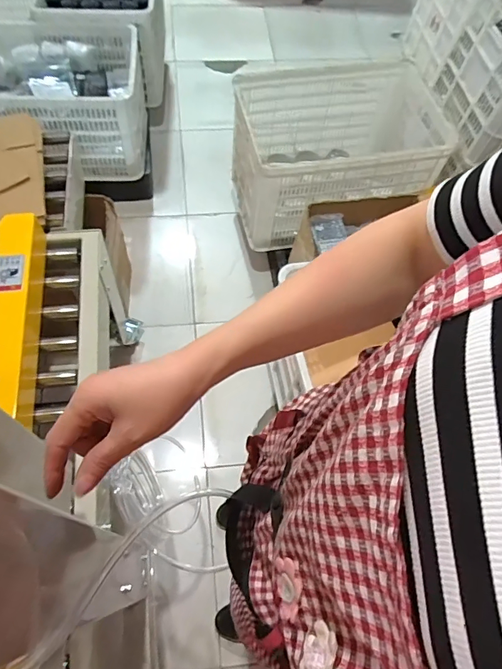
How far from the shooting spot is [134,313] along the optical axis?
4.818 ft

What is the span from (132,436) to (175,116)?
6.769 feet

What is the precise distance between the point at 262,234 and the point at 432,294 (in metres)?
1.349

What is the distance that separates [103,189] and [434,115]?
1.188 metres

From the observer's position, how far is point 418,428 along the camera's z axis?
0.597ft

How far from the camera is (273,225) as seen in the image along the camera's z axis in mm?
1479

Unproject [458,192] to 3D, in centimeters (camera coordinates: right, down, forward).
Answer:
(13.1, -8.9, 29.4)

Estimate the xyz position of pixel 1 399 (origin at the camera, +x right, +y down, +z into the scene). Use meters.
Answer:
(-0.417, 0.108, 0.702)

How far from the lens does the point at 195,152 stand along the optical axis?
1.937 meters

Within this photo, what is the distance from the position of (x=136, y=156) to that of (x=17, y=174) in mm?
664

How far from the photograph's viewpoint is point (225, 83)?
2152mm

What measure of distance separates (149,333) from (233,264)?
1.415 feet

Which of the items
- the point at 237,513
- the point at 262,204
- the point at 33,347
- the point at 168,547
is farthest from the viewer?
the point at 262,204

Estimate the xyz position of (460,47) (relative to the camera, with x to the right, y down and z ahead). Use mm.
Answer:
(621, -853, 1414)

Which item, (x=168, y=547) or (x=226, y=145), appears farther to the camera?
(x=226, y=145)

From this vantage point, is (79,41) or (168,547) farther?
(79,41)

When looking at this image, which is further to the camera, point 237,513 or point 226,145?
point 226,145

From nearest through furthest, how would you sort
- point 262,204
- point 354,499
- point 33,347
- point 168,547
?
point 354,499, point 33,347, point 168,547, point 262,204

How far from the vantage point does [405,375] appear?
19.2cm

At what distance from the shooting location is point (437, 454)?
17.0cm

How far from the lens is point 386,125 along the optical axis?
1639mm

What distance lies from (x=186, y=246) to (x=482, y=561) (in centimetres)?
163.0

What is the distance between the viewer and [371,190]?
1472 mm
